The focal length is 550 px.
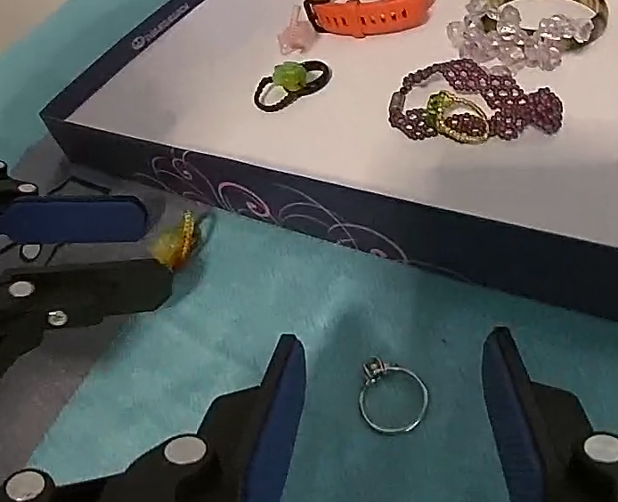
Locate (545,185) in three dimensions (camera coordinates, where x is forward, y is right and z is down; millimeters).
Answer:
(163, 76, -21)

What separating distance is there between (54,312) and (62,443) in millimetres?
51

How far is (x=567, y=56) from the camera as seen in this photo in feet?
0.65

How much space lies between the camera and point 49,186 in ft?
0.86

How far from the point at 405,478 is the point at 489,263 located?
59 mm

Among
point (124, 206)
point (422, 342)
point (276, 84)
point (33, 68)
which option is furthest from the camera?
point (33, 68)

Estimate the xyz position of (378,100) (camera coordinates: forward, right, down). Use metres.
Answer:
(0.216, 0.028, -0.062)

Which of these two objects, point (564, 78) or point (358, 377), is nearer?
point (358, 377)

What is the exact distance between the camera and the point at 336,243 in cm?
17.3

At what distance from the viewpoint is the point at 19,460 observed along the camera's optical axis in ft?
0.54

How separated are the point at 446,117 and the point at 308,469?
0.13m

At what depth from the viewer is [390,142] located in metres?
0.20

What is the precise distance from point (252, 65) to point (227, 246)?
0.12 meters

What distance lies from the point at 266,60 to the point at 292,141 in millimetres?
72

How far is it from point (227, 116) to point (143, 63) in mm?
83

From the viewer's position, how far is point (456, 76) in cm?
19.6

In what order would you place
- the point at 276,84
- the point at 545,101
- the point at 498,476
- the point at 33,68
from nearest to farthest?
the point at 498,476
the point at 545,101
the point at 276,84
the point at 33,68

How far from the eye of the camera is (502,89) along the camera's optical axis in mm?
187

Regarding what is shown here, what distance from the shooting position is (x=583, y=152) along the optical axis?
165 millimetres

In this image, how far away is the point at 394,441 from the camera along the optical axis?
0.13 meters

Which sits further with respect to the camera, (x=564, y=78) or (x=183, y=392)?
(x=564, y=78)

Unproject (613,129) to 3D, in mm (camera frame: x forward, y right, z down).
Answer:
(167, 106, -42)

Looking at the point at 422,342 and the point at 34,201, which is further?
the point at 34,201
